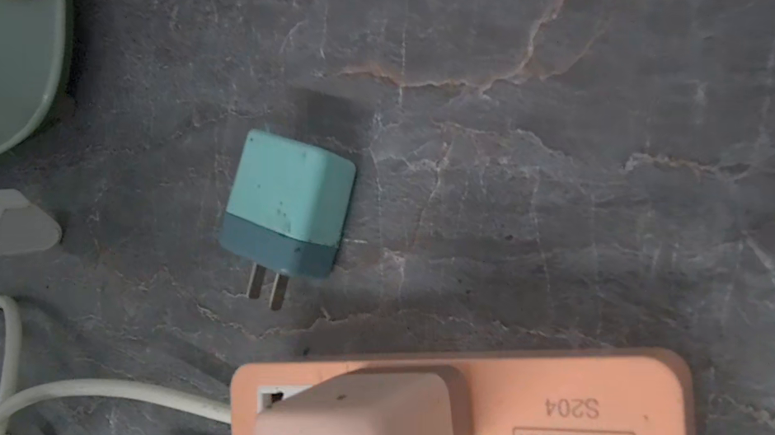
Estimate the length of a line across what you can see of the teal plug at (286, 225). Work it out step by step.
Physical size: about 4.5 cm
Edges: (225, 208), (339, 240)
Size in the image = sqrt((339 - 225)^2 + (240 - 208)^2) = 118 px
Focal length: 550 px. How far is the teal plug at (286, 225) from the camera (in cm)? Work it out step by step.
Distance from the camera = focal length * physical size / size in the image = 550 * 4.5 / 118 = 21.0 cm
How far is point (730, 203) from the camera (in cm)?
16.2
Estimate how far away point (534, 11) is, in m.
0.189
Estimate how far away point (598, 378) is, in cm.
14.8
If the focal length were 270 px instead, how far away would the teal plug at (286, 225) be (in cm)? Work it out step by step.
Distance from the camera = focal length * physical size / size in the image = 270 * 4.5 / 118 = 10.3 cm
